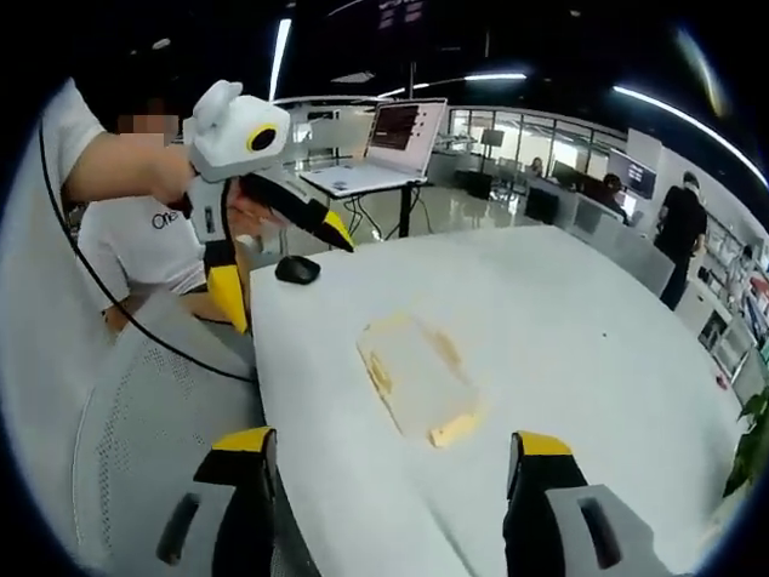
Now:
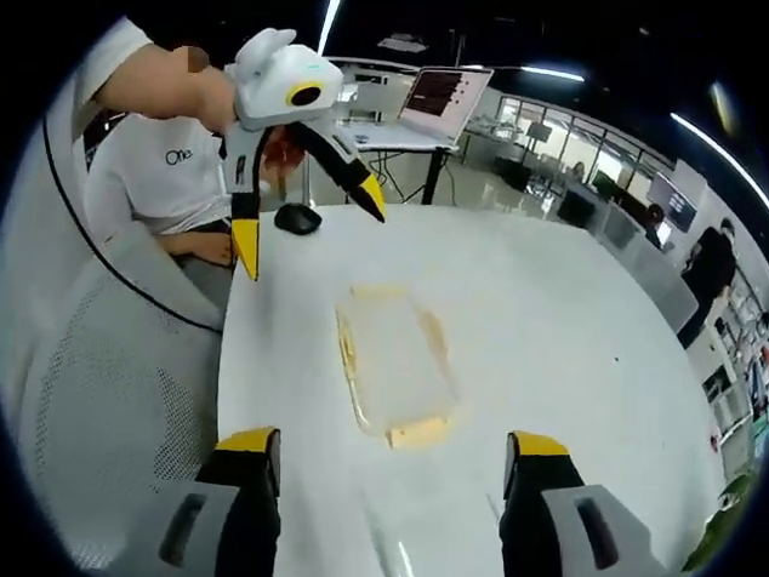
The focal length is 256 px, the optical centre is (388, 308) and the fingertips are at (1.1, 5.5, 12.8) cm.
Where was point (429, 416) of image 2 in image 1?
[459, 414]
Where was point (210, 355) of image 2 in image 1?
[252, 403]
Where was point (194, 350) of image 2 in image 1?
[237, 400]
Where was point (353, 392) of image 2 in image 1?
[391, 408]
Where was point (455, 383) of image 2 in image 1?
[473, 385]
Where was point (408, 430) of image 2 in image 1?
[445, 429]
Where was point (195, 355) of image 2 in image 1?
[239, 404]
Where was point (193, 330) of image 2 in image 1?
[232, 382]
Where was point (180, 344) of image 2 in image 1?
[224, 396]
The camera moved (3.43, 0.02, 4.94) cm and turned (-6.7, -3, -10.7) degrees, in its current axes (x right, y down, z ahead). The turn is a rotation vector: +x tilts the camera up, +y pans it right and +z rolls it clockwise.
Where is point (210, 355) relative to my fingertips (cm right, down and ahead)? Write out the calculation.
Same point in image 1: (252, 403)
Lens distortion: too large to triangulate
Depth by eye: about 23.9 cm
Right of the camera: about -20.4 cm
Down from the camera: about 5.4 cm
From the fingertips = (right, down, depth) - fingertips = (-20.4, 5.4, 23.9) - (1.1, 5.5, 12.8) = (-21.5, -0.1, 11.1) cm
Would the fingertips close on that exact spot? no
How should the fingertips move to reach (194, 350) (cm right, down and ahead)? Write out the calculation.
Same point in image 1: (237, 400)
Lens distortion: too large to triangulate
Depth by eye: about 21.9 cm
Right of the camera: about -21.2 cm
Down from the camera: about 4.6 cm
From the fingertips = (right, down, depth) - fingertips = (-21.2, 4.6, 21.9) - (1.1, 5.5, 12.8) = (-22.3, -0.9, 9.1) cm
Would the fingertips close on that exact spot? no
